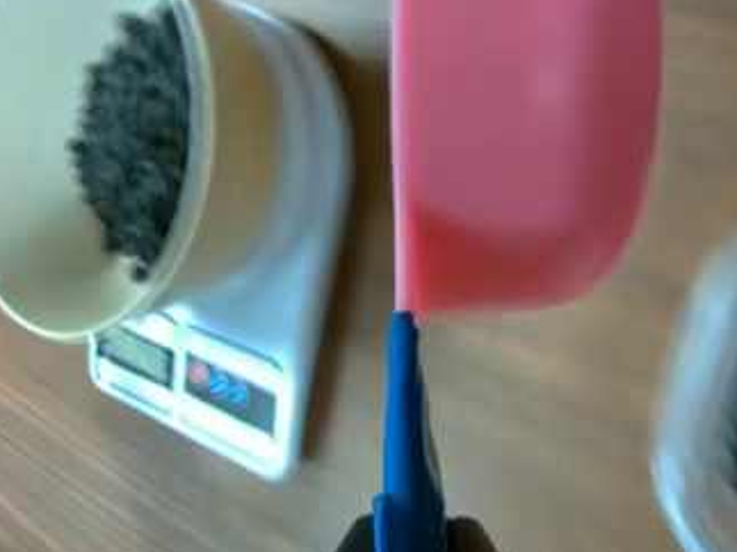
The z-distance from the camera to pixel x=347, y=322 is 0.357 meters.
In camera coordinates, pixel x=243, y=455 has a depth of 0.375 meters.
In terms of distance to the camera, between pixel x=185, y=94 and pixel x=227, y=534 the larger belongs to pixel x=227, y=534.
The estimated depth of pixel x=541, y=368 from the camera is 0.302 meters.
